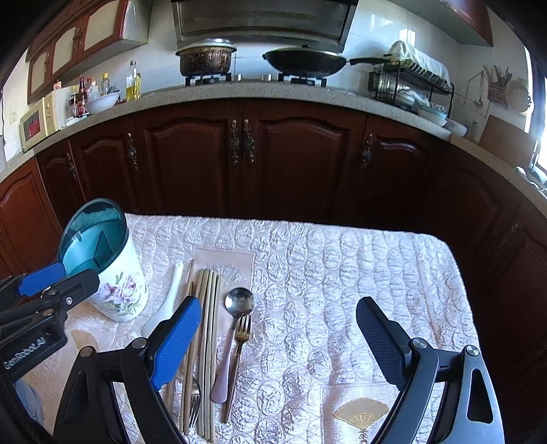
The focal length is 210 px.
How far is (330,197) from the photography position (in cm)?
75.7

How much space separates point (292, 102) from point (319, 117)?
0.314ft

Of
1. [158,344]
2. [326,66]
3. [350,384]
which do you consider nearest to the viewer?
[158,344]

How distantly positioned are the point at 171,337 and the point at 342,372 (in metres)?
0.217

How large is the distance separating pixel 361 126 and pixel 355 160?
128mm

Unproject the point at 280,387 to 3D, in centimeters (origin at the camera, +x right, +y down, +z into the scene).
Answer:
(0.5, 16.5, 19.9)

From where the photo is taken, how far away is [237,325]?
0.258 m

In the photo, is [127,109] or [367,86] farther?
[367,86]

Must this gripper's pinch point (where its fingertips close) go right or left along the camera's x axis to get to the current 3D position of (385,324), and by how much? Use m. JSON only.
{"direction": "right", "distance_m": 0.047}

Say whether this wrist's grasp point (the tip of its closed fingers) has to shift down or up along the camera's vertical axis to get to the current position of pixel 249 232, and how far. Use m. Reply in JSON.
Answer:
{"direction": "up", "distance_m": 0.052}

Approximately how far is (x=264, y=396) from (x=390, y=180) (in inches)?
31.52

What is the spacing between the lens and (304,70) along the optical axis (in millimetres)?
606

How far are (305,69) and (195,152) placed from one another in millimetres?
528

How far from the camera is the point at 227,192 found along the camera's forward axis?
73.7 cm

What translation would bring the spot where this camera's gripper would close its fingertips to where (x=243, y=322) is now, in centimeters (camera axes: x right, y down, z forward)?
(-4.3, 6.9, 13.1)

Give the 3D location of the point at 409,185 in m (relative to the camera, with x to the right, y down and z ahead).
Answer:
(0.546, -0.233, 0.712)

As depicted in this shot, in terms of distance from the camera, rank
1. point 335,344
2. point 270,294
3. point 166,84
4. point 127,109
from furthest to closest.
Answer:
point 166,84
point 127,109
point 270,294
point 335,344

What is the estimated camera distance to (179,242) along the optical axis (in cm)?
32.0

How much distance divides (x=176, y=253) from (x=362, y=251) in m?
0.303

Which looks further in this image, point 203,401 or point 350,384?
point 350,384

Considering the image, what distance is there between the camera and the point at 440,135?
539 millimetres

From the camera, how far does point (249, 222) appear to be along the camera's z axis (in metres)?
0.339

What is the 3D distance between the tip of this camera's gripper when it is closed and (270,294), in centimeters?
17.1

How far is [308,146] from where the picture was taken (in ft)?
2.068

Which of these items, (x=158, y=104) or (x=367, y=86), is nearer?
(x=158, y=104)

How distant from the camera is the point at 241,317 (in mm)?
266

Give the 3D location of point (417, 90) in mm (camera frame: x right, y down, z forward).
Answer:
(868, -935, 808)
